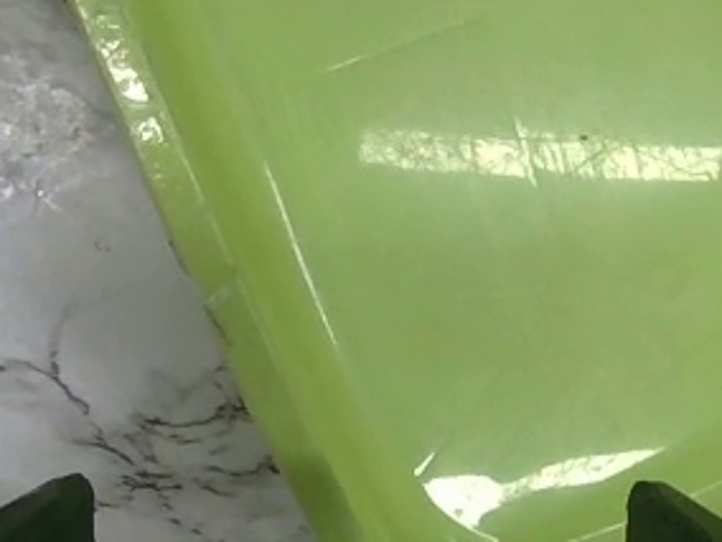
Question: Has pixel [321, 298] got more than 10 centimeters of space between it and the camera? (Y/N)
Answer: Y.

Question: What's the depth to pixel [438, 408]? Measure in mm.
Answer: Looks like 271 millimeters.

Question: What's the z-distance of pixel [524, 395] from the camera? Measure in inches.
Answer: It's 10.9 inches away.

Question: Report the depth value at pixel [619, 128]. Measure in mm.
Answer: Its depth is about 280 millimeters.

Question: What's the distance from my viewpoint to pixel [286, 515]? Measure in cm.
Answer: Roughly 26.2 centimeters.

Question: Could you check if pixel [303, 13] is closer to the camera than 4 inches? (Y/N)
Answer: N.

